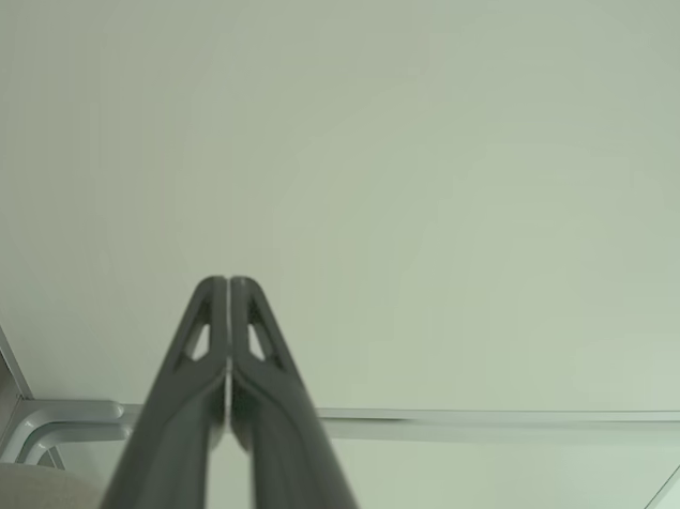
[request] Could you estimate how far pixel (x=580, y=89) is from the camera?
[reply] 580 millimetres
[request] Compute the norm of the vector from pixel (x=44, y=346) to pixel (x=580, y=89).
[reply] 760 millimetres
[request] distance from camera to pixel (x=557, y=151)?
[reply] 618 millimetres
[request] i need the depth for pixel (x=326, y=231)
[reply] 656 millimetres
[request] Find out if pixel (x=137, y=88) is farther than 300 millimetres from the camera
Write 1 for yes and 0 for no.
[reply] 1
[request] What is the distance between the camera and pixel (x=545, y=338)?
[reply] 788 millimetres
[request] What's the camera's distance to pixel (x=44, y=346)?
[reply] 725 millimetres
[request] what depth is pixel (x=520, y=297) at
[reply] 739 millimetres
